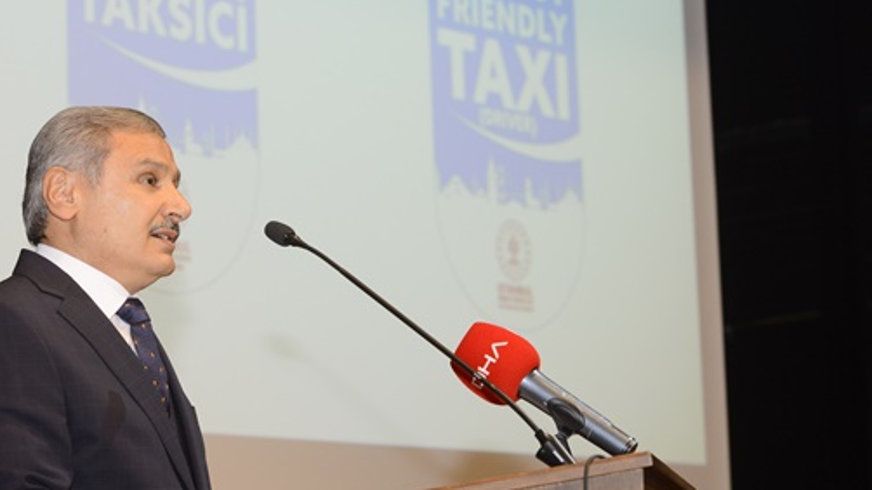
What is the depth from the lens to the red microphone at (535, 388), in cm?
375.0
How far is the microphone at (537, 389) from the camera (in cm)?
375.0
